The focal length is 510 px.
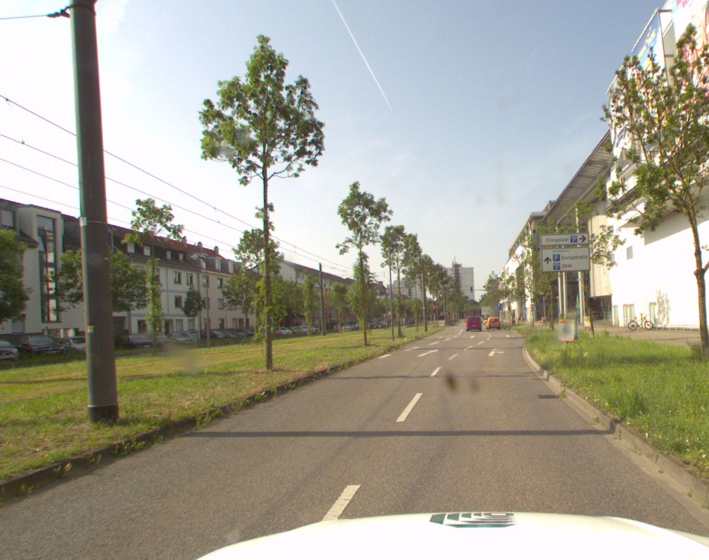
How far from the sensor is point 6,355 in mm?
34136

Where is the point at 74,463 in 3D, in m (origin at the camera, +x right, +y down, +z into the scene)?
(-2.80, 1.90, 5.97)

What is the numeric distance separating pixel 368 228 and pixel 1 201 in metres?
42.6

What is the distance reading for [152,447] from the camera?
6.88 meters

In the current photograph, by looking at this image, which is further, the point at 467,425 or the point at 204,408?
the point at 204,408

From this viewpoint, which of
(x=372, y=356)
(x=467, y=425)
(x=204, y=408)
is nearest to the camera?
(x=467, y=425)

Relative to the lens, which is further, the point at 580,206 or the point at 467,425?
the point at 580,206

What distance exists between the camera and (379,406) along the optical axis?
29.9ft

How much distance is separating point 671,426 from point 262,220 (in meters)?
12.0

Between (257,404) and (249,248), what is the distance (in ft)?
109

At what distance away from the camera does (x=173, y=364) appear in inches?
826

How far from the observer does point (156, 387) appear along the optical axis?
12.6 m

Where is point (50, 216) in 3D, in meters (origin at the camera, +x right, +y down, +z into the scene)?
(-26.17, -5.33, 53.67)

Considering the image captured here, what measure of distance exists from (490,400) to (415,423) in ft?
7.79

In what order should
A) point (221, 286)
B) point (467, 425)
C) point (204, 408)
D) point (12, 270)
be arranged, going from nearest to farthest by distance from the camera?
point (467, 425)
point (204, 408)
point (12, 270)
point (221, 286)

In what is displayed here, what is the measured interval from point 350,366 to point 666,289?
96.2ft

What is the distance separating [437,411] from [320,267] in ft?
176

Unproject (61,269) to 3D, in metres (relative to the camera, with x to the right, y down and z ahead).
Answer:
(-21.30, -0.54, 44.88)

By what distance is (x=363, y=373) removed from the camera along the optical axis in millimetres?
15005

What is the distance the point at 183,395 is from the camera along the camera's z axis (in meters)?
10.6

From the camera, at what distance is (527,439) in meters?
6.10

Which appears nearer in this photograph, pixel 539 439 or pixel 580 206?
pixel 539 439

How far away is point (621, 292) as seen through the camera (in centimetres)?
4630
